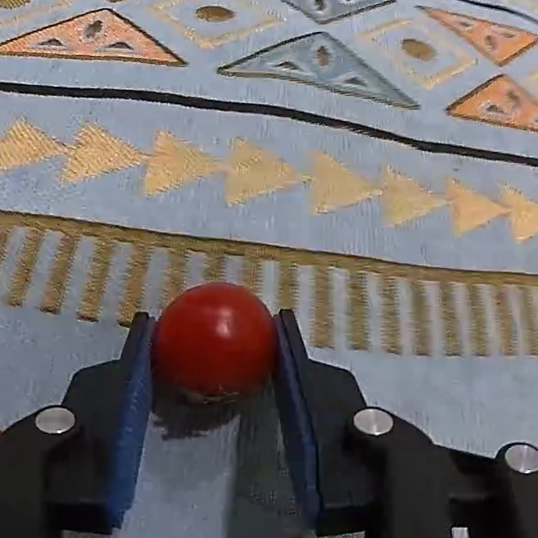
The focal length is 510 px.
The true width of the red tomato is 2.5 cm.
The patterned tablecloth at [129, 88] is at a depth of 18.6 cm.
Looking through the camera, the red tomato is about 9.8 cm away.
